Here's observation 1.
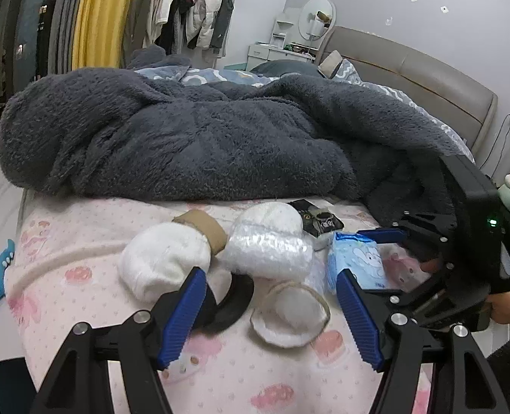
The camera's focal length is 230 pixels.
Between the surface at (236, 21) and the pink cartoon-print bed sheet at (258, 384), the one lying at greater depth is the surface at (236, 21).
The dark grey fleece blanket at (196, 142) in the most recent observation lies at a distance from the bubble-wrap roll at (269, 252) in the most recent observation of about 0.191 meters.
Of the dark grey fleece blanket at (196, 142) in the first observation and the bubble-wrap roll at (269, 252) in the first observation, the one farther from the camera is the dark grey fleece blanket.
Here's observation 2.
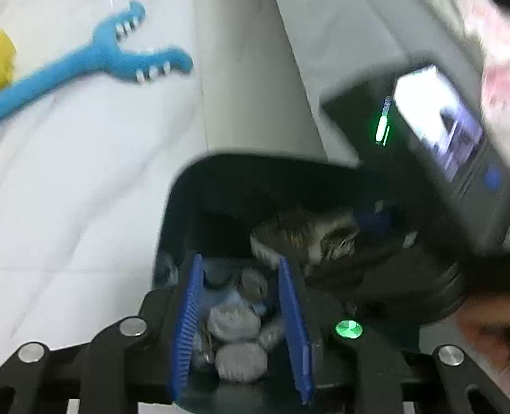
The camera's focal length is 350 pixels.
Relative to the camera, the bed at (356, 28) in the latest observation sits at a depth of 0.343 meters.
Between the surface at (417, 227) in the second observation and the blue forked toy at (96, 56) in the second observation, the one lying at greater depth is the blue forked toy at (96, 56) in the second observation.
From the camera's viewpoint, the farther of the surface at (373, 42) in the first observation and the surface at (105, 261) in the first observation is the surface at (373, 42) in the first observation.
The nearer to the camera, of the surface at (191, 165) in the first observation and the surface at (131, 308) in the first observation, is the surface at (131, 308) in the first observation.
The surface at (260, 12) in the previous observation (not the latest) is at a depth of 1.814 meters.
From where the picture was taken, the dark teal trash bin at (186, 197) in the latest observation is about 0.305 meters away.
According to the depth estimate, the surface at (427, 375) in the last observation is 0.068 meters from the camera.
